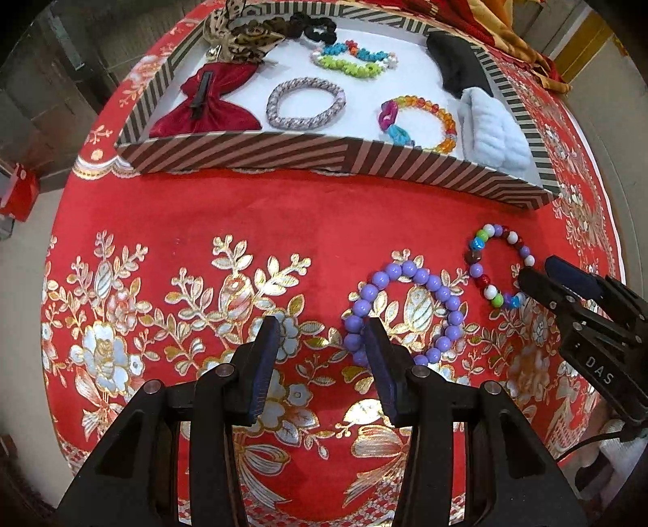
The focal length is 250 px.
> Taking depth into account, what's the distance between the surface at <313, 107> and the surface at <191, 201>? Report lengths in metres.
approximately 0.108m
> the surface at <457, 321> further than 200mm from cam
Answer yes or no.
no
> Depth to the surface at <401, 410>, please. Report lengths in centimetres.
approximately 6.4cm
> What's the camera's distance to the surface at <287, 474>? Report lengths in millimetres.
approximately 109mm
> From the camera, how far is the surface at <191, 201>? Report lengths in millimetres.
approximately 138mm
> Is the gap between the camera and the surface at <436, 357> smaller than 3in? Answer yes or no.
no
